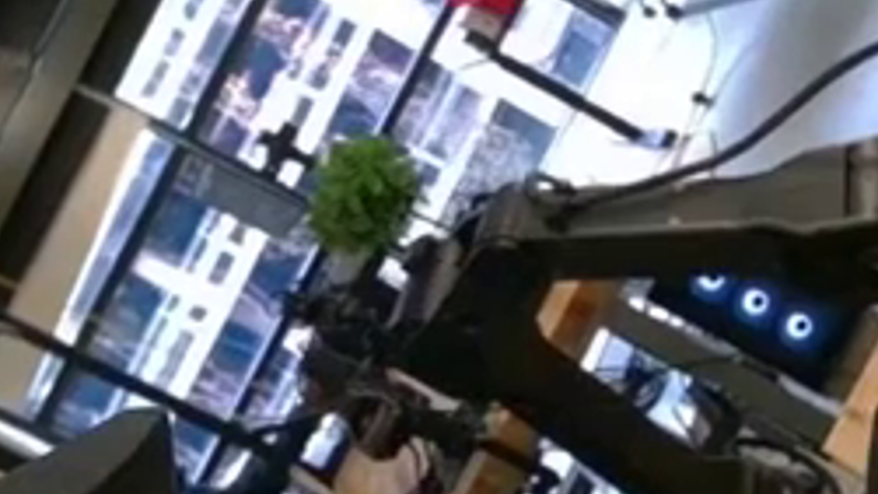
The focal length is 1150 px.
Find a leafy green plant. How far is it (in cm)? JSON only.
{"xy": [369, 180], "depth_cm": 189.1}
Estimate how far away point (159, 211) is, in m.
4.25
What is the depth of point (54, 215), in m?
4.22
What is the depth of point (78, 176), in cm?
422.1
